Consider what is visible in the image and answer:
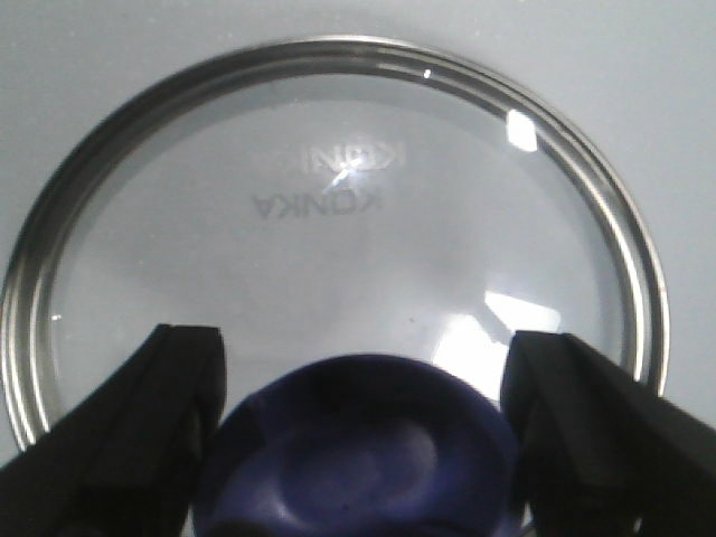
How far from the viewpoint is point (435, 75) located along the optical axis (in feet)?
0.447

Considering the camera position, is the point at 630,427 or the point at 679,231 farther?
the point at 679,231

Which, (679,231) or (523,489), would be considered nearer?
(523,489)

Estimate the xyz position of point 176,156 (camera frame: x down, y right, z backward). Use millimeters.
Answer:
(-22, -46, -138)

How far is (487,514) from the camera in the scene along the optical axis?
8.9 centimetres

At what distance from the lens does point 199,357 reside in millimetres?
95

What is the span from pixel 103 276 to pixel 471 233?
0.098 m

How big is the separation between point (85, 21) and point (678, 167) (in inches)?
6.07

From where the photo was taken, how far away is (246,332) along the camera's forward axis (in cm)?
15.0

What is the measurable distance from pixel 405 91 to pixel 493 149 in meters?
0.027

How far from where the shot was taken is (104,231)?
0.465 feet

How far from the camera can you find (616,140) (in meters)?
0.145

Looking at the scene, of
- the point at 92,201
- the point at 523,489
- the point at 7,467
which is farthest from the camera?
the point at 92,201

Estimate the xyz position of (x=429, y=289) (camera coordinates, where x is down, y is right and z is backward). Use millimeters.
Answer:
(13, 19, -150)

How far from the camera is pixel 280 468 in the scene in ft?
0.300

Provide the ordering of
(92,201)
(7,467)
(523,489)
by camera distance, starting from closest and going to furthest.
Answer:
(7,467)
(523,489)
(92,201)

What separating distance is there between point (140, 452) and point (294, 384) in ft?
0.091

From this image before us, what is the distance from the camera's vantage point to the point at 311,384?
0.094m

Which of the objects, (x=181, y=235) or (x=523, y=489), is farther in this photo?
(x=181, y=235)

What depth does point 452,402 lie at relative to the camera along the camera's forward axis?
94 mm

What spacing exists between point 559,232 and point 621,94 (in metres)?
0.038

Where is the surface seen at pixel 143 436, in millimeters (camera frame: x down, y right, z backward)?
(26, -29, -75)

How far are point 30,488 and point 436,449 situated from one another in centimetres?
5.9
